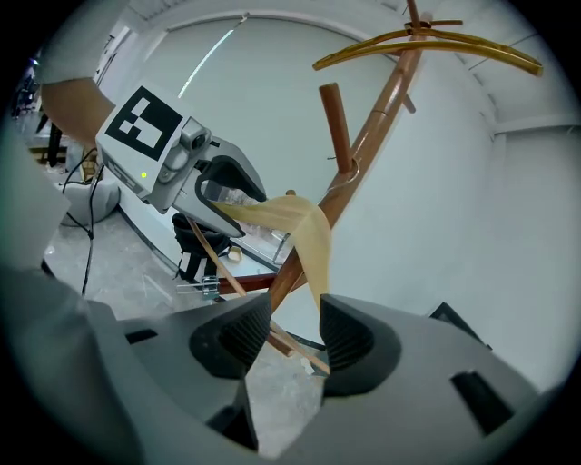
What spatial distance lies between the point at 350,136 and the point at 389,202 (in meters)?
0.502

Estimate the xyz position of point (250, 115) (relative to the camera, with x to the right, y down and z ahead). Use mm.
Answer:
(-306, -804, 785)

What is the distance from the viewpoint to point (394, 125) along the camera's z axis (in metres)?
0.539

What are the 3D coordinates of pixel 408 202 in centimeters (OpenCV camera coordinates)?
(65.1, -15.2, 63.0)

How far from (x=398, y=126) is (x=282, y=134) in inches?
27.63

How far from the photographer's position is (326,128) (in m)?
0.771

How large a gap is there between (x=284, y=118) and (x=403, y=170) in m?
0.803

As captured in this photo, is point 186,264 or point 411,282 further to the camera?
point 186,264

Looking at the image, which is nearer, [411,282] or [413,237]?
[413,237]

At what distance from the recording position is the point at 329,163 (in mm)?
832

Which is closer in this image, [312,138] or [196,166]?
[196,166]

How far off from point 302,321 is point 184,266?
3.255 ft

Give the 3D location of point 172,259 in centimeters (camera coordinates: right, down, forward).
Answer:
(-100.8, 25.3, 91.8)

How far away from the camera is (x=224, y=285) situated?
0.172m

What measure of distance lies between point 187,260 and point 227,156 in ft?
3.436

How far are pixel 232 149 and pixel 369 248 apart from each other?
0.796m

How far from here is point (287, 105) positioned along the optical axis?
29.46 inches

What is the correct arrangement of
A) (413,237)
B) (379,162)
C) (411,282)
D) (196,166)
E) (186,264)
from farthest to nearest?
(186,264)
(411,282)
(413,237)
(379,162)
(196,166)

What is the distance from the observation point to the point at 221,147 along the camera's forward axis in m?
0.142

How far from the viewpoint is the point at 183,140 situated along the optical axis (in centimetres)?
9.4

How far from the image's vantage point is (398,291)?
0.795 m

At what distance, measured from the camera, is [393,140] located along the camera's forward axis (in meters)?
0.557

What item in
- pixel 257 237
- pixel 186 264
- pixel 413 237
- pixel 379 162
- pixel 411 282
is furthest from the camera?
pixel 257 237
